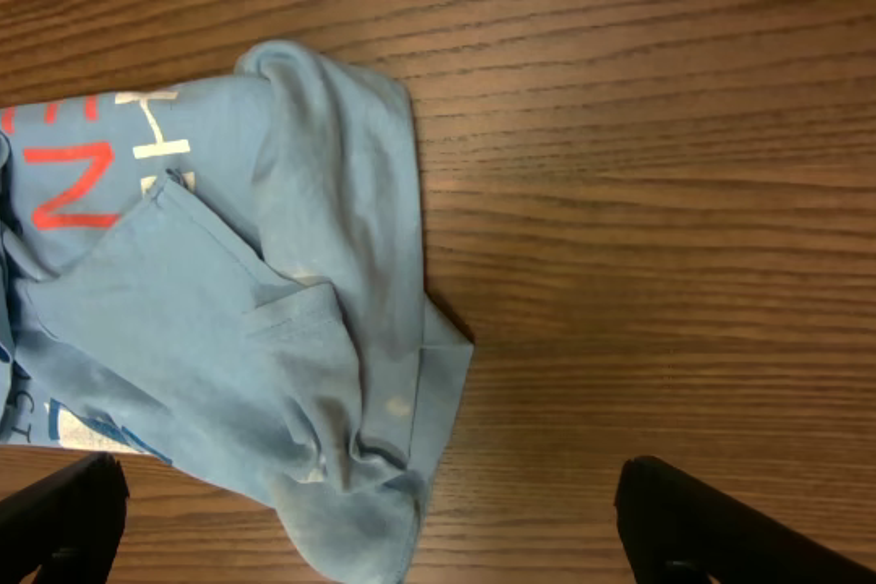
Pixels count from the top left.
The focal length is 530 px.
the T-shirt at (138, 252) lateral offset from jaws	107 mm left
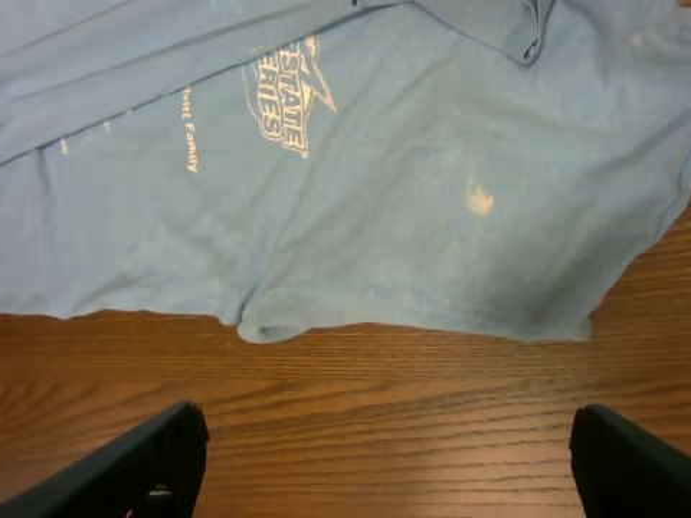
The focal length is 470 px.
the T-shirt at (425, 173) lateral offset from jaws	20 mm right
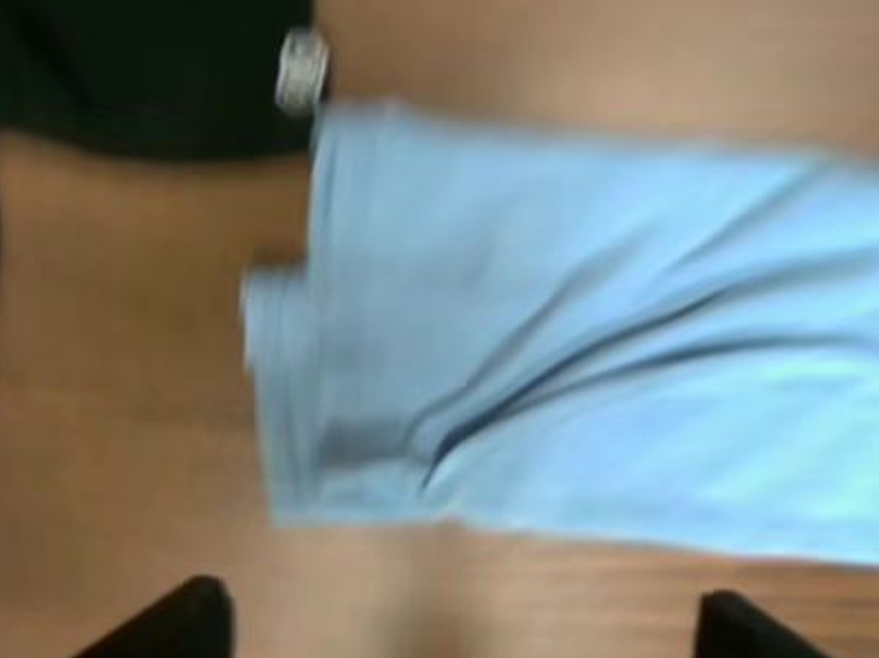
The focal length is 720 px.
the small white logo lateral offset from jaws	67 mm left
